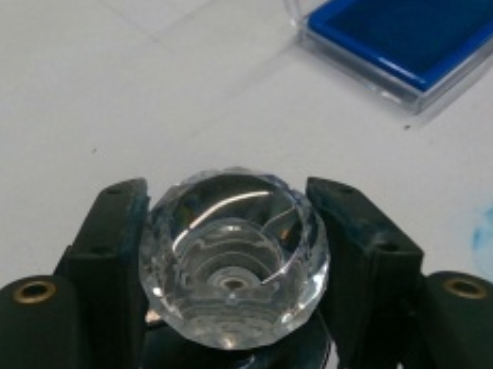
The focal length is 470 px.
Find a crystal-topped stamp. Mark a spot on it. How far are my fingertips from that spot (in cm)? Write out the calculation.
Where the fingertips would meet: at (223, 227), depth ≈ 10.8 cm
Crystal-topped stamp: at (233, 271), depth ≈ 9.7 cm
Forward = object depth − fingertip depth = 9.7 − 10.8 = -1.1 cm
Right of the fingertips ≈ 0.2 cm
Down from the fingertips ≈ 1.0 cm
Straight-line distance = √(forward² + right² + down²) = √((-1.1)² + 0.2² + 1.0²) = 1.5 cm
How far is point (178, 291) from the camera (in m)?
0.092
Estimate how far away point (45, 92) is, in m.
0.288
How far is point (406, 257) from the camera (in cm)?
7.9
